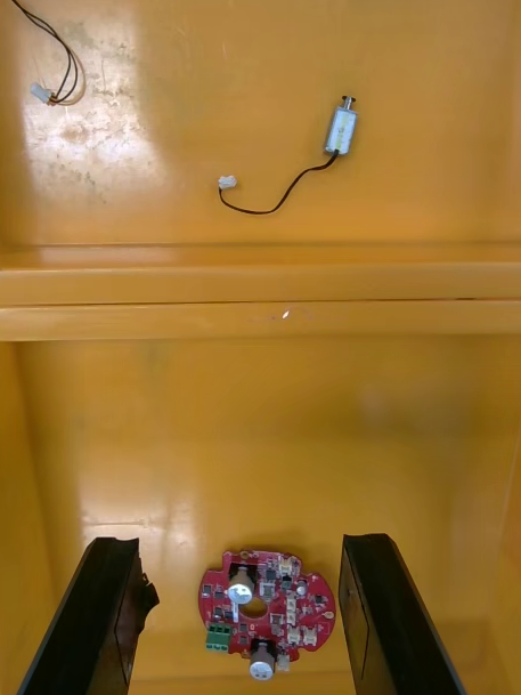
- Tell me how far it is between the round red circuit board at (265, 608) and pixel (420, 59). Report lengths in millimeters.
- 336 mm
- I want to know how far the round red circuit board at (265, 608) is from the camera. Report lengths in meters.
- 0.300 m
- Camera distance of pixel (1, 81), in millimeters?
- 210 mm
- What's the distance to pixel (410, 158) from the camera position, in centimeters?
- 23.3 cm
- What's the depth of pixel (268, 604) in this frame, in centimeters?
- 29.4 cm
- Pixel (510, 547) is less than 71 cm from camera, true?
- yep
